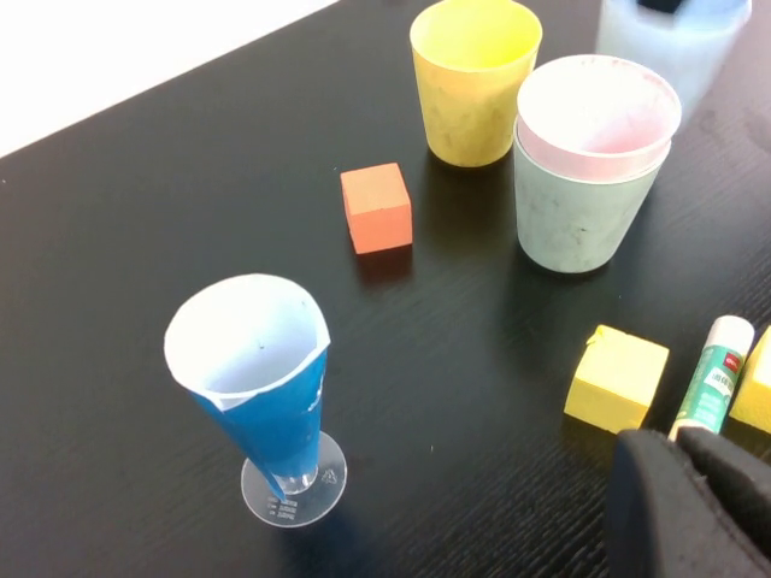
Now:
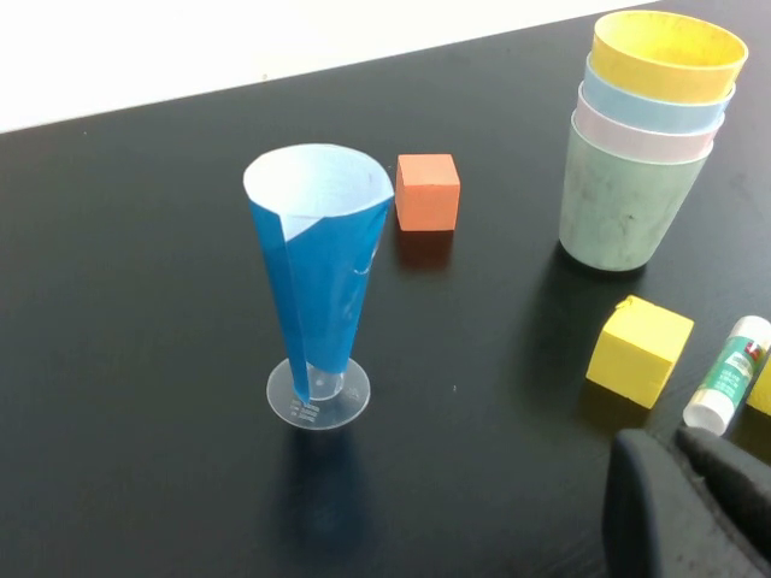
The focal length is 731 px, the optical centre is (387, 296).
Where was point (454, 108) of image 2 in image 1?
[397, 74]
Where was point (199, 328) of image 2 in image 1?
[161, 421]
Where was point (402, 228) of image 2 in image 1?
[358, 251]
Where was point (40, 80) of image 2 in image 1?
out of view
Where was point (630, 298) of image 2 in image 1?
[600, 328]
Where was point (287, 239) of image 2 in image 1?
[224, 409]
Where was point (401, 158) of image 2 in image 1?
[344, 176]
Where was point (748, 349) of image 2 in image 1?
[727, 361]
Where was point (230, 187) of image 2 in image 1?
[169, 227]
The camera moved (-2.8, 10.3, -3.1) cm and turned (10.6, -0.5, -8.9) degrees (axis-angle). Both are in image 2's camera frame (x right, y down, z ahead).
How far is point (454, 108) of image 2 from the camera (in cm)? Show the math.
In image 1: (397, 74)
Lens distortion: small
Without the rotation = (397, 74) rotated by (-10.6, 0.5, 8.9) degrees = (426, 219)
Shift in y = 219 − 108 = 111 px
Pixels from centre = 219 − 296 = -77 px
Depth = (focal length × move down − pixels from centre × move ahead) / shift = (731 × 10.3 − (-77) × (-3.1)) / 111 = (7529.3 − 238.7) / 111 = 7290.6 / 111 = 65.7 cm
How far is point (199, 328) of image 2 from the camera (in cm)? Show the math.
In image 1: (161, 421)
Lens distortion: small
Without the rotation = (161, 421) rotated by (-10.6, 0.5, 8.9) degrees = (130, 527)
Shift in y = 527 − 328 = 199 px
Pixels from centre = 527 − 296 = 231 px
Depth = (focal length × move down − pixels from centre × move ahead) / shift = (731 × 10.3 − 231 × (-3.1)) / 199 = (7529.3 − (-716.1)) / 199 = 8245.4 / 199 = 41.4 cm
